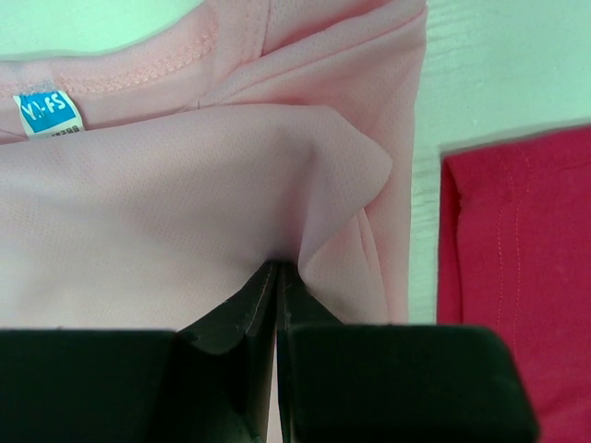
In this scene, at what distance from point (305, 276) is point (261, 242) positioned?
27mm

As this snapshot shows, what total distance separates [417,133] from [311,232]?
51 millimetres

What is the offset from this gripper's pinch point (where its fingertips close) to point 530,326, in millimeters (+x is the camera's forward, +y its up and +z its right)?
(2, -25, 107)

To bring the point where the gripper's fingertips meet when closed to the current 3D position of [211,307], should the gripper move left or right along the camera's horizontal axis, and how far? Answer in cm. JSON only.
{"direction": "left", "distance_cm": 2.8}

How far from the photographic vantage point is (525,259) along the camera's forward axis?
0.455 ft

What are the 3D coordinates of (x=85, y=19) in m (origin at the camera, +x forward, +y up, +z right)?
(0.123, 0.072, -0.071)

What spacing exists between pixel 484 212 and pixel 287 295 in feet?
0.263

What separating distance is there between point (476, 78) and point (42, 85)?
150 millimetres

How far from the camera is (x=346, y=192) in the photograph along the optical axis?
4.68 inches

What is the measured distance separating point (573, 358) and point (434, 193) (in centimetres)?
10.1

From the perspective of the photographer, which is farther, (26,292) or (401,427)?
(26,292)

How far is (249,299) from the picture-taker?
101mm

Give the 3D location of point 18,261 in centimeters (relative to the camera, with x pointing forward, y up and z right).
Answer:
(14.7, -1.4, -11.3)

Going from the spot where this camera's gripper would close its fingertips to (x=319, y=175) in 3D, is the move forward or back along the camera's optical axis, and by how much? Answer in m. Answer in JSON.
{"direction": "back", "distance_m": 0.028}

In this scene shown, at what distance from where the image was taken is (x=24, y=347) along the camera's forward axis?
0.033 metres

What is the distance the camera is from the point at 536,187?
12.5cm

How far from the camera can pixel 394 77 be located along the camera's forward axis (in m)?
0.117

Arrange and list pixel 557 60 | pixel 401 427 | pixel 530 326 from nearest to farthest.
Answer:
pixel 401 427 → pixel 557 60 → pixel 530 326

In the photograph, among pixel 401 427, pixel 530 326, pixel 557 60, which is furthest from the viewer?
pixel 530 326

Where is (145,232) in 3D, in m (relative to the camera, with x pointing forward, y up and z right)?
(0.138, -0.002, -0.056)

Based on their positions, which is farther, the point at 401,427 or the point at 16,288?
the point at 16,288

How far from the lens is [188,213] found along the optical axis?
134 mm

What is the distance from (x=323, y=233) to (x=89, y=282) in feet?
0.340

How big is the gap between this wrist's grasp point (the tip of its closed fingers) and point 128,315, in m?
0.071

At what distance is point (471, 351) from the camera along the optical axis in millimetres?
33

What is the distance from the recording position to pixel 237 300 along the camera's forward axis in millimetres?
100

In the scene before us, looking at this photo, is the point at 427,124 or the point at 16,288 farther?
the point at 16,288
